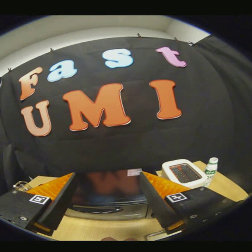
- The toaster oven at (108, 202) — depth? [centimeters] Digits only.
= 25.2
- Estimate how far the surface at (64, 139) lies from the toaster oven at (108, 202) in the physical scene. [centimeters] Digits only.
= 60.8
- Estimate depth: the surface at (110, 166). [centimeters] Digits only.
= 74.4
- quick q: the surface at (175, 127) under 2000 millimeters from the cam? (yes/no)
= Yes
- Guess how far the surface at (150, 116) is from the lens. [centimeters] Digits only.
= 70.7
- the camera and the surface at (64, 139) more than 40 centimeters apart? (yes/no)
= Yes
